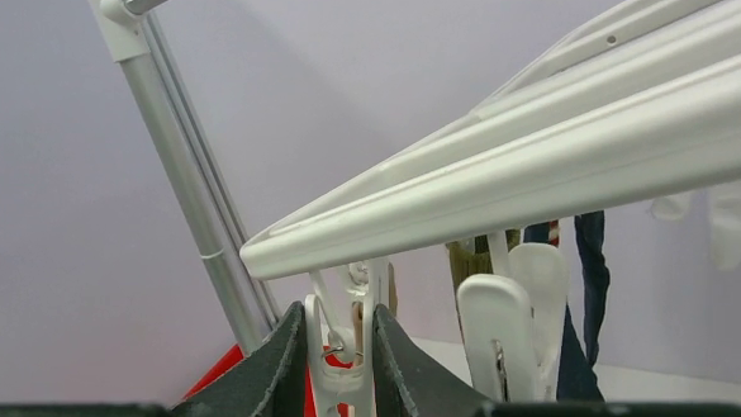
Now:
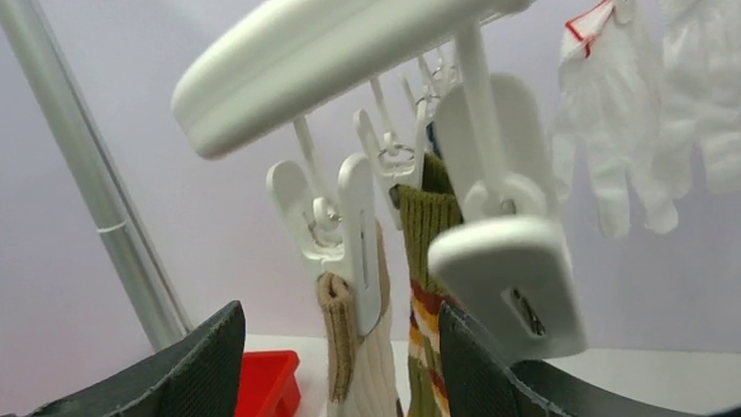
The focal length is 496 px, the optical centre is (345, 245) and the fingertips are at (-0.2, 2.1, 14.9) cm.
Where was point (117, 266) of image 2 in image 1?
[214, 285]
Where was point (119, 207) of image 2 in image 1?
[219, 235]
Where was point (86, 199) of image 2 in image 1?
[193, 231]
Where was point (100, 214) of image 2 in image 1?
[203, 243]
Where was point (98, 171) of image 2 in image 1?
[204, 209]
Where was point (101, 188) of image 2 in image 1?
[206, 223]
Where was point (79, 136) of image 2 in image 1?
[189, 181]
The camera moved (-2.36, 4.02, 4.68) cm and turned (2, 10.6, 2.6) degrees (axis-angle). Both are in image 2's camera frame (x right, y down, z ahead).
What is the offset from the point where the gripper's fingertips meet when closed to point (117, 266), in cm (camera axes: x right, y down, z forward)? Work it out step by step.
Match in image 1: (214, 285)
Lens distortion: small
Corrected for the turn = (214, 285) rotated by (-2, -10.6, -2.6) degrees = (111, 314)
Parallax in y = 314 − 266 = 48 px
Pixels from centre = 314 − 245 = 69 px
Depth = (focal length × move down − pixels from centre × move ahead) ÷ parallax = (496 × 4.02 − 69 × 4.68) ÷ 48 = (1993.92 − 322.92) ÷ 48 = 1671 ÷ 48 = 34.8 cm
Right of the camera ≈ -16.2 cm
Down from the camera ≈ 1.5 cm
From the fingertips = (right, down, depth) − fingertips = (-16.2, 1.5, 34.8) − (-0.2, 2.1, 14.9) = (-16.0, -0.6, 19.9) cm
Between the fingers? no
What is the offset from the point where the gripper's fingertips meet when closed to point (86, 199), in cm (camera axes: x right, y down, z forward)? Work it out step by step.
Match in image 1: (193, 231)
Lens distortion: small
Corrected for the turn = (193, 231) rotated by (-2, -10.6, -2.6) degrees = (85, 258)
Parallax in y = 258 − 199 = 59 px
Pixels from centre = 258 − 245 = 13 px
Depth = (focal length × move down − pixels from centre × move ahead) ÷ parallax = (496 × 4.02 − 13 × 4.68) ÷ 59 = (1993.92 − 60.84) ÷ 59 = 1933.08 ÷ 59 = 32.8 cm
Right of the camera ≈ -17.4 cm
Down from the camera ≈ -3.1 cm
From the fingertips = (right, down, depth) − fingertips = (-17.4, -3.1, 32.8) − (-0.2, 2.1, 14.9) = (-17.2, -5.2, 17.9) cm
Between the fingers? no
